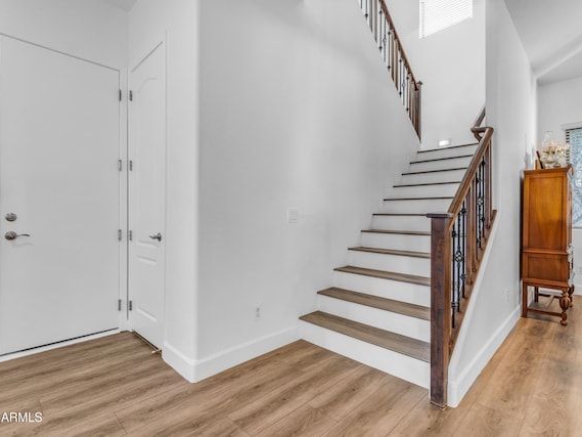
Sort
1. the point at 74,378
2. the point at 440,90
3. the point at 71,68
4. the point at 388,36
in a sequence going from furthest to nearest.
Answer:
the point at 440,90, the point at 388,36, the point at 71,68, the point at 74,378

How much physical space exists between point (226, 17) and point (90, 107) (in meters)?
1.41

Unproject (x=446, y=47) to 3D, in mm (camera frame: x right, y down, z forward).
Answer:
(2636, -2893, 5599)

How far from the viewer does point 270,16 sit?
2613mm

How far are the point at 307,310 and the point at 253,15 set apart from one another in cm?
241

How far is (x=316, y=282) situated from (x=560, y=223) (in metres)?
2.67

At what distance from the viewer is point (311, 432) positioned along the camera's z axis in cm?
169

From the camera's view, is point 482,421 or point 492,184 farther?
point 492,184

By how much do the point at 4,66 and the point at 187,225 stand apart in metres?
1.79

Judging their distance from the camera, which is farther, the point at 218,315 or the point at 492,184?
the point at 492,184

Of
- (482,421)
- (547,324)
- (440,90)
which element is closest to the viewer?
(482,421)

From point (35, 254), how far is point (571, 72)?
639 centimetres

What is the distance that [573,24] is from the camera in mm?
3260

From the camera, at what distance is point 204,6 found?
216cm

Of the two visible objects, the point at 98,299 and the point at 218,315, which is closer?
the point at 218,315

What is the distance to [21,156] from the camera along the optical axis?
2504mm

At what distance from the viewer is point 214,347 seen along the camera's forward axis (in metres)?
2.28

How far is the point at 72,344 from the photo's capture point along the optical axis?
2.73 metres

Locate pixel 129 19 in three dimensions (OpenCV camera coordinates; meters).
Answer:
(-1.45, -1.78, 3.02)

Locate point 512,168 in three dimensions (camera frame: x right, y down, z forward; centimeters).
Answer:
(224, -51, 333)

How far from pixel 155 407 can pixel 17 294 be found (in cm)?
149

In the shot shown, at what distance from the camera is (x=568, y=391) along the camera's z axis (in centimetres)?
204

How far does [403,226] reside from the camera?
11.6 feet
